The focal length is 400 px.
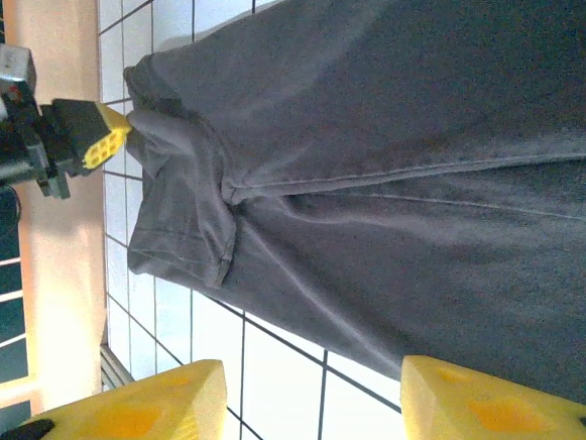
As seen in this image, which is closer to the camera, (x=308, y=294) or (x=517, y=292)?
(x=517, y=292)

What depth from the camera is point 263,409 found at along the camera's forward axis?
32.9 cm

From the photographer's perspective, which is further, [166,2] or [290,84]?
[166,2]

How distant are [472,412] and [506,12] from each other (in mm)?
167

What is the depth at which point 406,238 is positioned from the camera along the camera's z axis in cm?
20.5

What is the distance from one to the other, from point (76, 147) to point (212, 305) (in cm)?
19.1

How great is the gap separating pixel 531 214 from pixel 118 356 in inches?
25.83

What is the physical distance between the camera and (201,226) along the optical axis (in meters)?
0.332

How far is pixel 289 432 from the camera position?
0.996 ft

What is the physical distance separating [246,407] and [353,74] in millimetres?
287

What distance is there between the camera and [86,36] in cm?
62.7

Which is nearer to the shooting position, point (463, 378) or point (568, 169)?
point (463, 378)

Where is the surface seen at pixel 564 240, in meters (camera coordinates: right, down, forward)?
(0.106, 0.008, 0.151)

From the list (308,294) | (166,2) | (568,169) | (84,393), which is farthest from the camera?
(84,393)

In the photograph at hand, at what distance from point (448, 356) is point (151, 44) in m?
0.440

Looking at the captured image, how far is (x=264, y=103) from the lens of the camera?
0.285 metres

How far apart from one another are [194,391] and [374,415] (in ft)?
0.649

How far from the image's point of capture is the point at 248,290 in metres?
0.330

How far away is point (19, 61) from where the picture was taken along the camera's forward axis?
365 mm

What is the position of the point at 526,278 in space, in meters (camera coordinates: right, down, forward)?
(0.097, 0.024, 0.161)

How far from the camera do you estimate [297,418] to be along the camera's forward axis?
29.6cm

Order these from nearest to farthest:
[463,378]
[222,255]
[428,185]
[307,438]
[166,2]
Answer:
[463,378] < [428,185] < [307,438] < [222,255] < [166,2]

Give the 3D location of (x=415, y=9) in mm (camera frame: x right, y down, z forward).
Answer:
(61, -105, 199)
